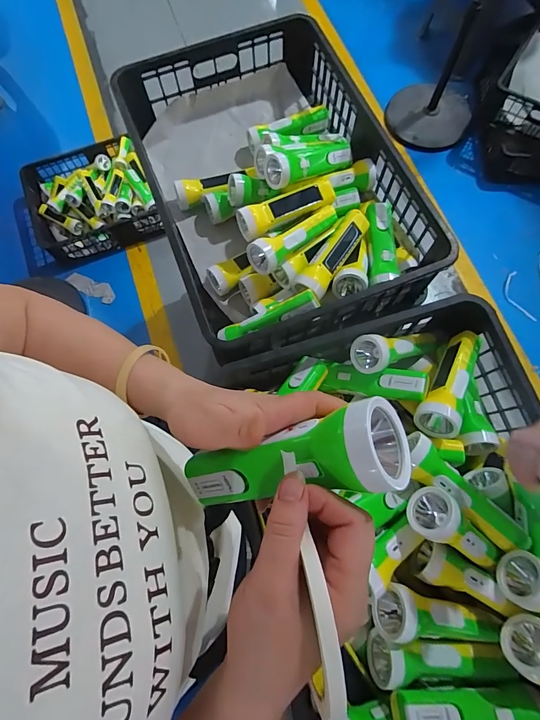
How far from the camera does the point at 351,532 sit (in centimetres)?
19.8

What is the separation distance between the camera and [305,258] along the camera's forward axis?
62.3 cm

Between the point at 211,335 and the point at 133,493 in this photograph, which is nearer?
the point at 133,493

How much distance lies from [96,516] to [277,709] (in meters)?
0.131

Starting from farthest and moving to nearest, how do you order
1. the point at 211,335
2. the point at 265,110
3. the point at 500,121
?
the point at 500,121
the point at 265,110
the point at 211,335

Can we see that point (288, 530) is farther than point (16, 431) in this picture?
Yes

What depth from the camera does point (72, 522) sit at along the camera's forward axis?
0.168 metres

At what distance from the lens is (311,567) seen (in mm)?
189

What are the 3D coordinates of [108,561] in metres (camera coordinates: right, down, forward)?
(-0.076, 0.094, 0.173)

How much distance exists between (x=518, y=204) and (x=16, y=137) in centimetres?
242.3

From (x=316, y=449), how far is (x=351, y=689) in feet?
1.261

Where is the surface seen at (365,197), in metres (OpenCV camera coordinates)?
(0.190, -0.322, 0.732)

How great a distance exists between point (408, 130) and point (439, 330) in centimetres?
154.1

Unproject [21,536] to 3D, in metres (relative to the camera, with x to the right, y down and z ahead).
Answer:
(-0.103, 0.073, 0.153)

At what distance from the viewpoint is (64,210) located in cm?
147.6

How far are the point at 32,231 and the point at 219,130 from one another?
45.09 inches

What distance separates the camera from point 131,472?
0.203 metres

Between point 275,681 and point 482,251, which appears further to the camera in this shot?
point 482,251

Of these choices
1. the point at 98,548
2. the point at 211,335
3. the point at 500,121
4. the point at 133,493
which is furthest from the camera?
the point at 500,121

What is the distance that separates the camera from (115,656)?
0.157 metres

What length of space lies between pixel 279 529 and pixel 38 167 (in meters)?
1.896

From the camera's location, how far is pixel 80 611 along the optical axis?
0.157 metres

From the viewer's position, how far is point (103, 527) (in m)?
0.177
